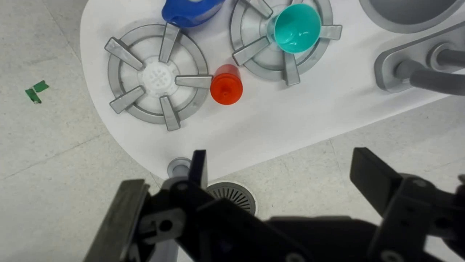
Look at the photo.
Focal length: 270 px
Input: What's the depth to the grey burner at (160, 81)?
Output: about 0.350 m
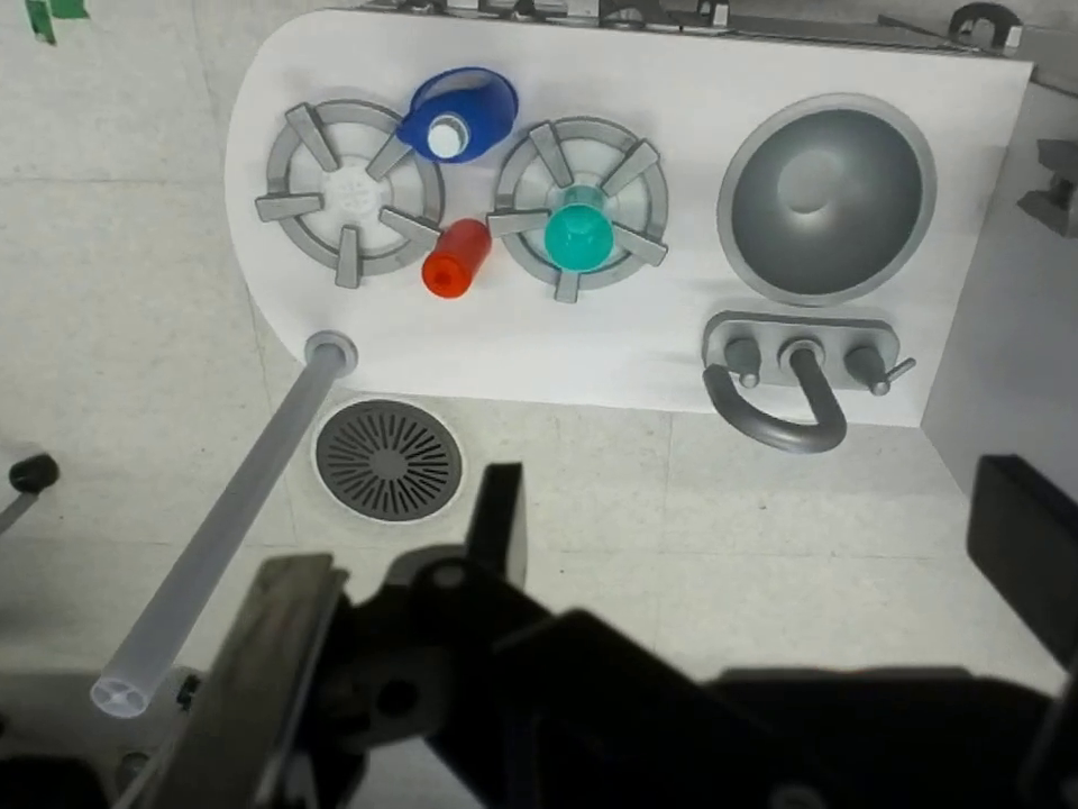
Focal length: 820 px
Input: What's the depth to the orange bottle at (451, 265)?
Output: about 0.550 m
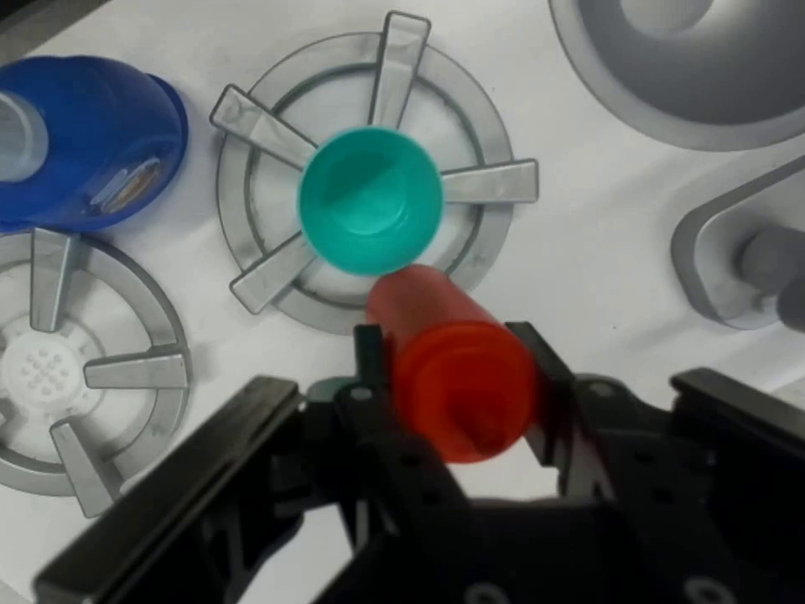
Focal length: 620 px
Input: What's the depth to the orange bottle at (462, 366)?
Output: about 0.144 m
